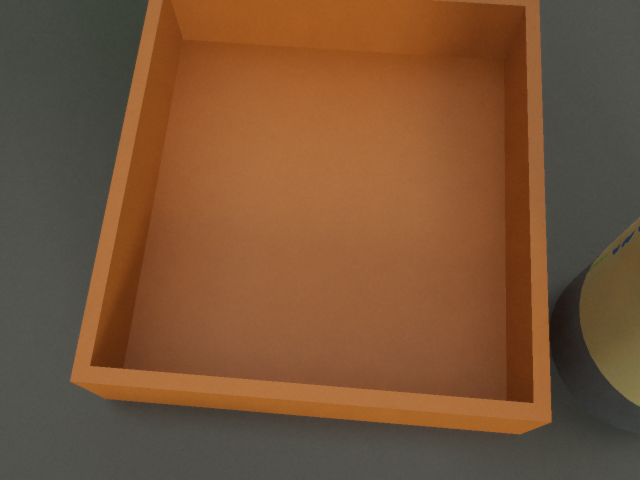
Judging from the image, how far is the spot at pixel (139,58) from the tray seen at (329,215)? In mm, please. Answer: 109
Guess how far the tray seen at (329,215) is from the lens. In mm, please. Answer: 329
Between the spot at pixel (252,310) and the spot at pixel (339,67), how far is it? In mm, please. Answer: 131
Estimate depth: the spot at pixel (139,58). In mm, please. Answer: 311
